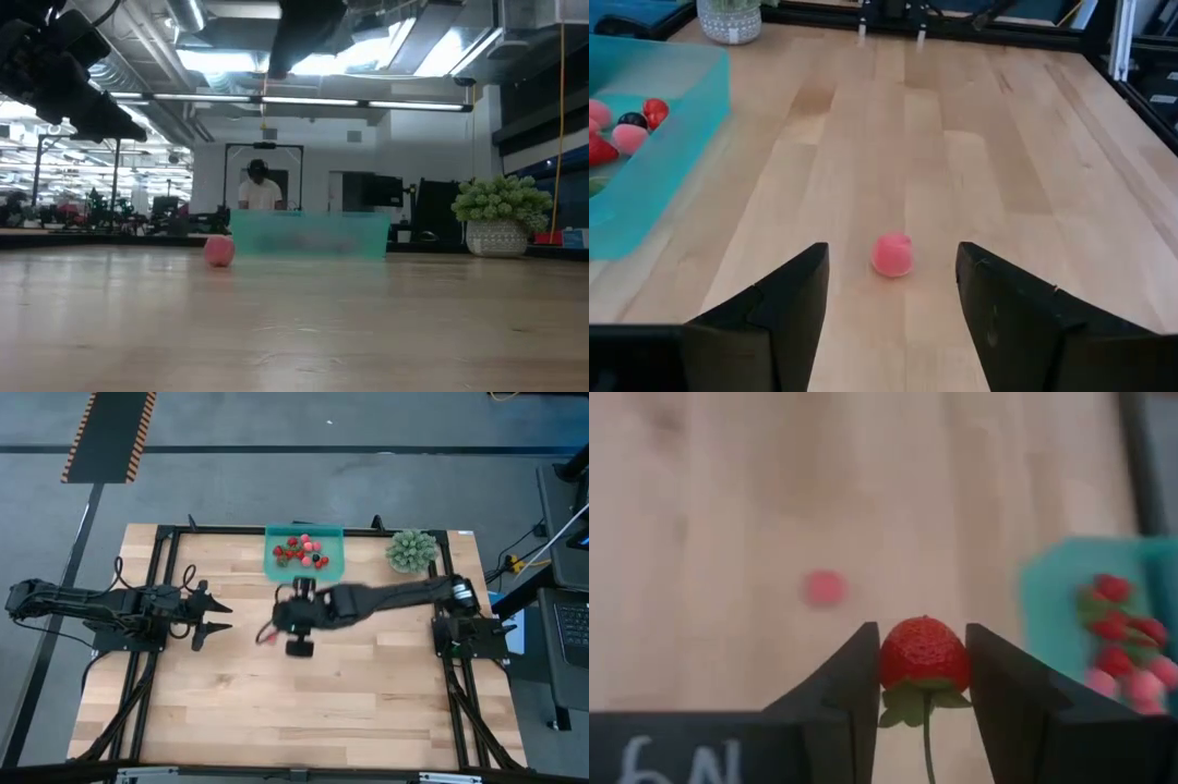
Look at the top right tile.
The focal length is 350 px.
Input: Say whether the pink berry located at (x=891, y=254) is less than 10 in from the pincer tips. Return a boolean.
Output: True
